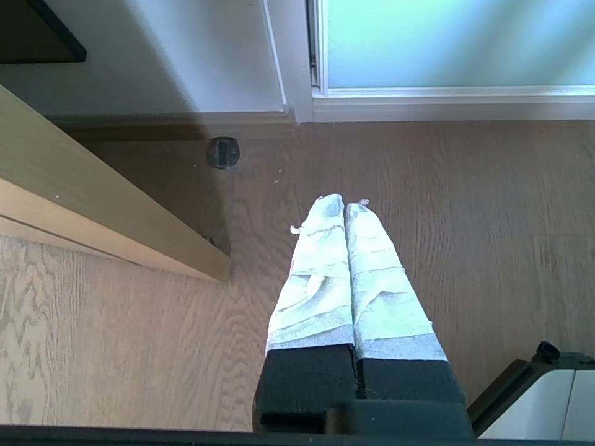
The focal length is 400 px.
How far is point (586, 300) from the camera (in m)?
0.670
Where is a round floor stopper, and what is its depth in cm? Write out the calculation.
Position in the image: (222, 153)
Edge pixels: (206, 153), (240, 153)
Apparent span = 240 - 206 = 34 px
Physical span ≈ 6.4 cm
Distance = focal length * physical span / apparent span = 400 * 6.4 / 34 = 75.3 cm
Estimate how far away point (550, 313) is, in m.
0.667
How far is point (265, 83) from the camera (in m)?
0.631
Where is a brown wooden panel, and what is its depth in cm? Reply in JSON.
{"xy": [28, 167], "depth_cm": 22.9}
